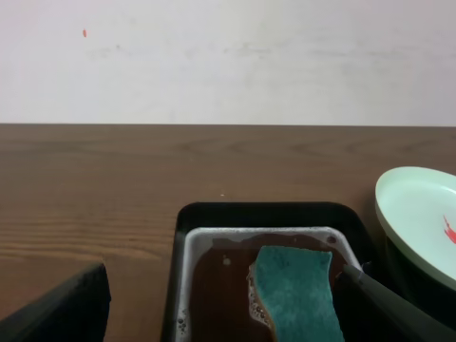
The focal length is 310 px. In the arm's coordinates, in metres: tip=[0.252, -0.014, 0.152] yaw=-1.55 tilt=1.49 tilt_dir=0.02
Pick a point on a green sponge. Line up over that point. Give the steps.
Green sponge: pixel (291, 269)
Where the gripper would land: below the image
Error right in the image ≈ 0.066 m
Error up in the image ≈ 0.124 m
Image right, in the arm's axes = (cos(yaw), sin(yaw)) = (cos(-1.55), sin(-1.55)) = (0.021, -1.000)
Image up, in the arm's axes = (-sin(yaw), cos(yaw)) = (1.000, 0.021)
Move = error right × image right + error up × image up = 0.066 × (0.021, -1.000) + 0.124 × (1.000, 0.021) = (0.125, -0.063) m
Goal = tip + move = (0.252, -0.014) + (0.125, -0.063) = (0.377, -0.077) m
Distance to move = √(0.125² + (-0.063)²) = 0.140 m
Lined up before the move (within 0.02 m)? 0.140 ≥ 0.02, so no
